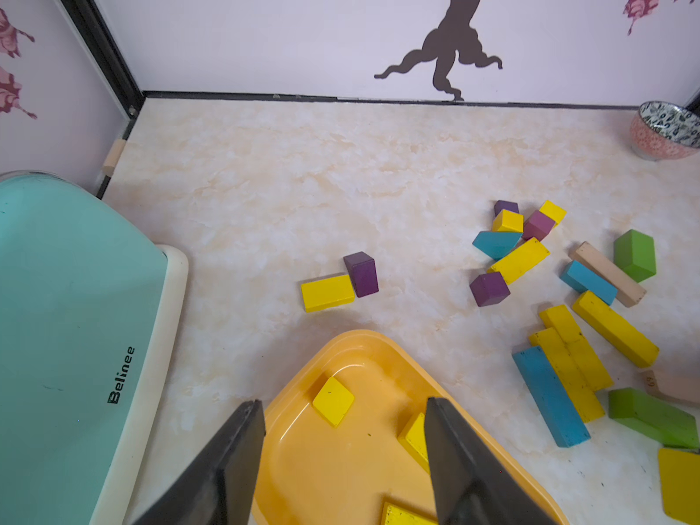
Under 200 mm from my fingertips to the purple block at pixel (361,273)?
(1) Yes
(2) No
2
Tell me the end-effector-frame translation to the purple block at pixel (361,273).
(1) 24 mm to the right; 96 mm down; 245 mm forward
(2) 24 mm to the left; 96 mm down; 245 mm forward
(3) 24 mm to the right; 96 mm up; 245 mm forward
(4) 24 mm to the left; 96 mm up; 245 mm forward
1
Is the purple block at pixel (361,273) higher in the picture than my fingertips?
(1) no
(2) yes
2
